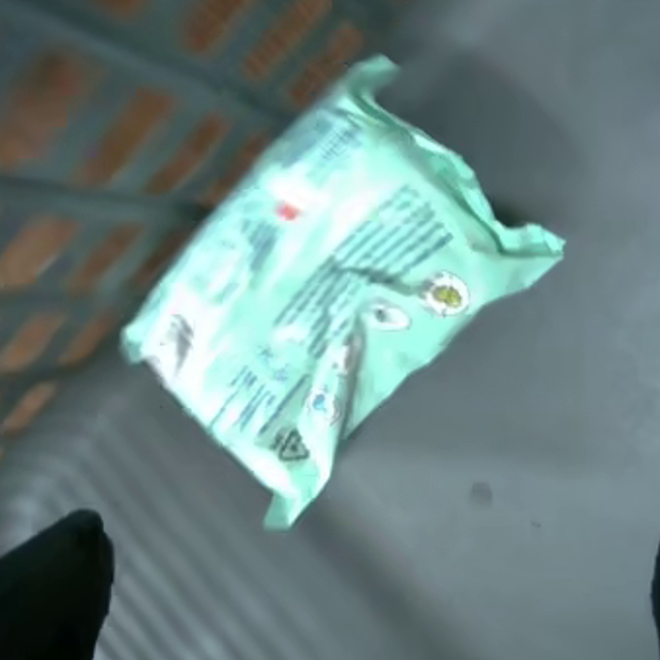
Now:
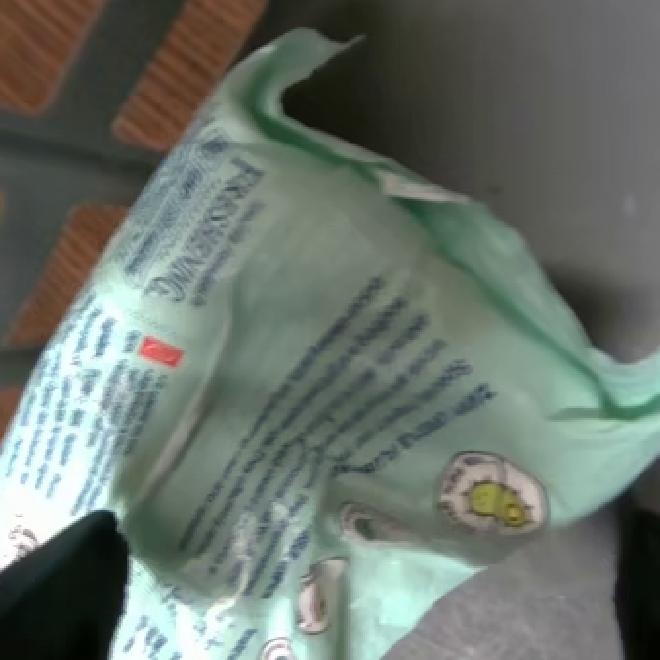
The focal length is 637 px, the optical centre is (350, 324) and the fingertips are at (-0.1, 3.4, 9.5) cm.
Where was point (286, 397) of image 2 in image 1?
[350, 241]
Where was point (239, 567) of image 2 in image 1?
[306, 338]
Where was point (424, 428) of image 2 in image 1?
[418, 258]
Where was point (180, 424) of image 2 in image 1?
[290, 253]
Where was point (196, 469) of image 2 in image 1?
[292, 280]
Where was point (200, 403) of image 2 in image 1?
[304, 242]
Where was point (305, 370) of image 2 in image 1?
[365, 226]
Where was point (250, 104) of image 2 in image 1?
[357, 93]
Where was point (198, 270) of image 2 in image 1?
[322, 171]
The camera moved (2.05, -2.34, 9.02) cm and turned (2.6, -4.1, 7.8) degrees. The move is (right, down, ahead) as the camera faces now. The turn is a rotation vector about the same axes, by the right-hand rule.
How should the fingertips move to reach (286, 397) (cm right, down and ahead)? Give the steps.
In image 1: (350, 241)
Lens distortion: small
Corrected for the turn = (350, 241) rotated by (-2.6, 4.1, -7.8) degrees = (386, 268)
Shift in y = 268 - 397 = -129 px
Pixels from centre = 268 - 324 = -56 px
Depth = (focal length * move down - pixels from centre * move ahead) / shift = (637 * (-2.34) - (-56) * 9.02) / (-129) = (-1490.58 - (-505.12)) / (-129) = -985.46 / (-129) = 7.6 cm
Right of the camera = (x - centre x) * depth / focal length = (286 - 350) * 7.6 / 637 = -0.8 cm
Down from the camera = (y - centre y) * depth / focal length = (397 - 324) * 7.6 / 637 = 0.9 cm
Offset = (right, down, depth) - fingertips = (-0.8, 0.9, 7.6) - (-0.1, 3.4, 9.5) = (-0.7, -2.5, -1.9) cm
Is that point where the fingertips would close? no
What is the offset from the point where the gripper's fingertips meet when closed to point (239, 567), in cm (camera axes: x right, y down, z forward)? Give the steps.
In image 1: (306, 338)
Lens distortion: small
Corrected for the turn = (306, 338) rotated by (-2.6, 4.1, -7.8) degrees = (356, 370)
Shift in y = 370 - 567 = -197 px
Pixels from centre = 370 - 324 = 46 px
Depth = (focal length * move down - pixels from centre * move ahead) / shift = (637 * (-2.34) - 46 * 9.02) / (-197) = (-1490.58 - 414.92) / (-197) = -1905.5 / (-197) = 9.7 cm
Right of the camera = (x - centre x) * depth / focal length = (239 - 350) * 9.7 / 637 = -1.7 cm
Down from the camera = (y - centre y) * depth / focal length = (567 - 324) * 9.7 / 637 = 3.7 cm
Offset = (right, down, depth) - fingertips = (-1.7, 3.7, 9.7) - (-0.1, 3.4, 9.5) = (-1.6, 0.3, 0.2) cm
Is that point where the fingertips would close? yes
